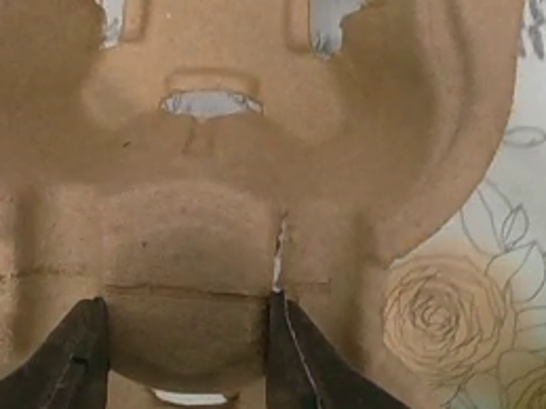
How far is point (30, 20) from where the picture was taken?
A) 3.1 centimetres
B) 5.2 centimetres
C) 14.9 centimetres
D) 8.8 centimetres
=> C
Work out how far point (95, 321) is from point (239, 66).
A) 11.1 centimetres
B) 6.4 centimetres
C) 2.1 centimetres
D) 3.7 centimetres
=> B
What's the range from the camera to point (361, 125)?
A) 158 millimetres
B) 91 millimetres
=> A
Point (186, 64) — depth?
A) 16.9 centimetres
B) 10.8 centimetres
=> A
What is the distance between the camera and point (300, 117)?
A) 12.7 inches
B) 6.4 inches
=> B
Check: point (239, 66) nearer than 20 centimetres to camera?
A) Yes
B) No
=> A
